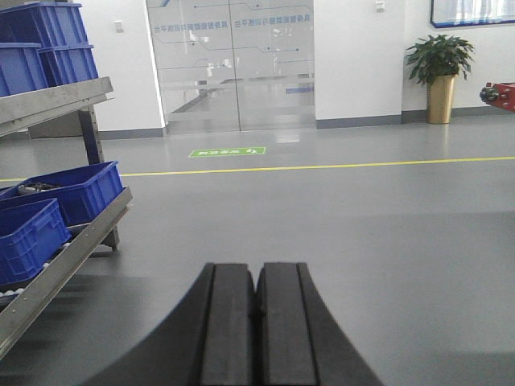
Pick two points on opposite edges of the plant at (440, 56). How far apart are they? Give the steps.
True size ≈ 41.5 cm
Edge pixels: (438, 36), (443, 75)
Apparent size = sqrt((443 - 438)^2 + (75 - 36)^2) = 39 px
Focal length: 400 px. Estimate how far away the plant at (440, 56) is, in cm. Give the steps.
Depth = focal length * true size / apparent size = 400 * 41.5 / 39 = 425.6 cm
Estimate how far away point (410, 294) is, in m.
1.575
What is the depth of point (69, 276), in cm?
138.0
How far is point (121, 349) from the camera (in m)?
1.414
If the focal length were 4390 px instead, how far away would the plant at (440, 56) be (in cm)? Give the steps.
Depth = focal length * true size / apparent size = 4390 * 41.5 / 39 = 4671.4 cm
